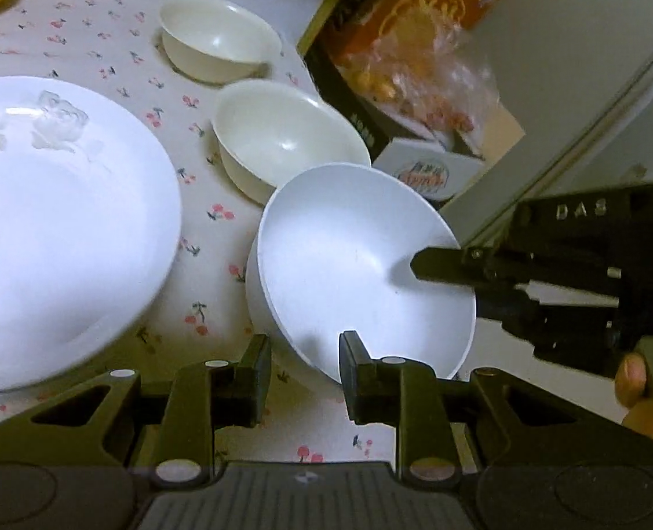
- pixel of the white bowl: (360, 267)
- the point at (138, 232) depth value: 7.7 in
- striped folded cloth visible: no
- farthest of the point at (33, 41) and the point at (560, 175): the point at (560, 175)
